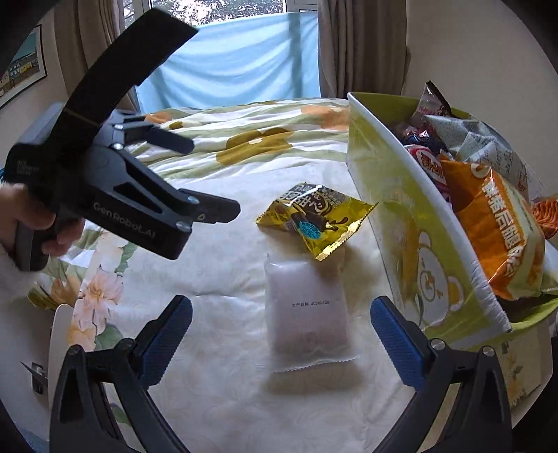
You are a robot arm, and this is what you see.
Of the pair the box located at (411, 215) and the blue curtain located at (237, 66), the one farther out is the blue curtain.
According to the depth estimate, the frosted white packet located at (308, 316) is 15 cm from the camera.
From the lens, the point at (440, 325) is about 10 cm away.
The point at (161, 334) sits 8 cm from the camera.
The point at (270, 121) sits 77 cm from the camera.
